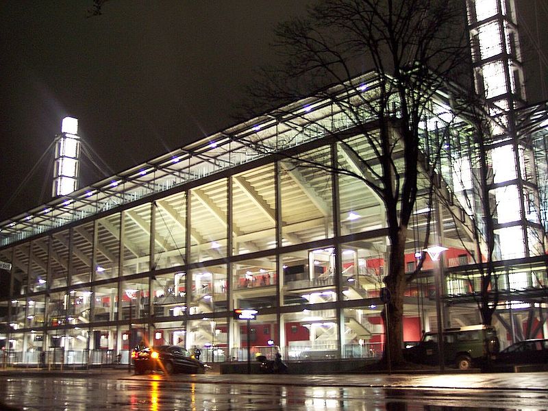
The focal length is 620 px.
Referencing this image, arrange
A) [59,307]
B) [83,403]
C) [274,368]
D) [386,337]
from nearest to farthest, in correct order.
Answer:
[83,403] → [386,337] → [274,368] → [59,307]

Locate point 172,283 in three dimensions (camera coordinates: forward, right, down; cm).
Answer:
(6612, -1093, 843)

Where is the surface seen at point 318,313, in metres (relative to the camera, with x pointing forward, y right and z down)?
(46.94, 3.37, 8.23)

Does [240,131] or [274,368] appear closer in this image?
[274,368]

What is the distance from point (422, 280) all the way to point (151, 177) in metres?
26.4

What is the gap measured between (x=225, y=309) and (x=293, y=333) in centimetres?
1141

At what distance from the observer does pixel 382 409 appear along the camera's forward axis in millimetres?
9922

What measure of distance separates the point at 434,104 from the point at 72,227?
4276cm

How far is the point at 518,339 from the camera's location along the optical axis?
4209cm

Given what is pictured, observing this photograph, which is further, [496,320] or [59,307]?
[59,307]

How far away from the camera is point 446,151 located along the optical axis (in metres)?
34.8

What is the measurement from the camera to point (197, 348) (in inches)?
1747

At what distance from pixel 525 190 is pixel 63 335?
50645mm

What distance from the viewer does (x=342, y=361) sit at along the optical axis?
34656 millimetres

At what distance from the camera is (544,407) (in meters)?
9.61

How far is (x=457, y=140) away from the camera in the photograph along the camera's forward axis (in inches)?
1566

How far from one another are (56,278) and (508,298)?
57803mm

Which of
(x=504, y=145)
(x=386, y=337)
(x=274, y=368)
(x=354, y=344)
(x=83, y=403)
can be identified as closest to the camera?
(x=83, y=403)

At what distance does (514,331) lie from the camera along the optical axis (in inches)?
1670

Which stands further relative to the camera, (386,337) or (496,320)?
(496,320)

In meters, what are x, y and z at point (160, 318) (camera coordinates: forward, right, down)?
(54.25, -9.99, 9.99)

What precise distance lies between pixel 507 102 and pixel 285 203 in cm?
2076

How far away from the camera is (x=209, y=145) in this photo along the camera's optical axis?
158ft
